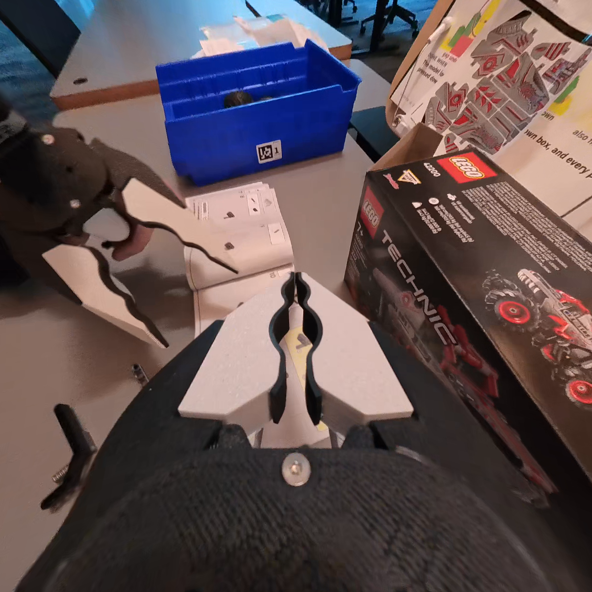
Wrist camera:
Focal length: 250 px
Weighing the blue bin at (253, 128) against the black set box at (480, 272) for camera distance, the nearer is the black set box.
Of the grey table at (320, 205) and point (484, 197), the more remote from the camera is the grey table at (320, 205).
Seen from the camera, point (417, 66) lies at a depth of 27.9 centimeters.
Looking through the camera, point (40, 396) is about 24.7 centimeters away.
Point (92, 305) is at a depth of 18.0 centimeters.
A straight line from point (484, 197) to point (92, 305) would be 28.2 centimeters long.
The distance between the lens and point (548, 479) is 10.0 centimeters.
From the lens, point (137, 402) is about 6.6 centimeters away.
